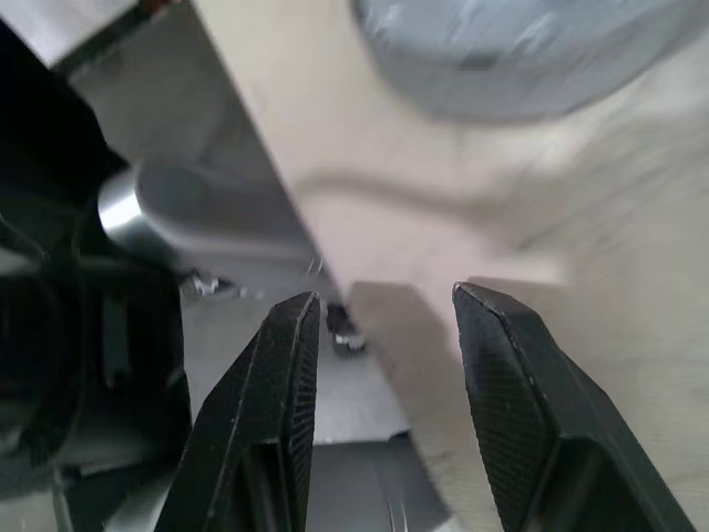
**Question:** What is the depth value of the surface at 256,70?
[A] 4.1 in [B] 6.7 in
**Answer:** B

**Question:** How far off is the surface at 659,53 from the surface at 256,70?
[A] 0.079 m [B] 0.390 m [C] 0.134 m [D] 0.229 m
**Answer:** C

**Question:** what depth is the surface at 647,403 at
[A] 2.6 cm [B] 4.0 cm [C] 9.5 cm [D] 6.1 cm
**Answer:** C

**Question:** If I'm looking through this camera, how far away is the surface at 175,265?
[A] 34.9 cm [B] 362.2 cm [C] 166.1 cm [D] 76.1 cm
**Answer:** A

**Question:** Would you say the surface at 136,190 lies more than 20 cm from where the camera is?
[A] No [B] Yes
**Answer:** B

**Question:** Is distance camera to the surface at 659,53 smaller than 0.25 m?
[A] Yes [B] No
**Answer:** A

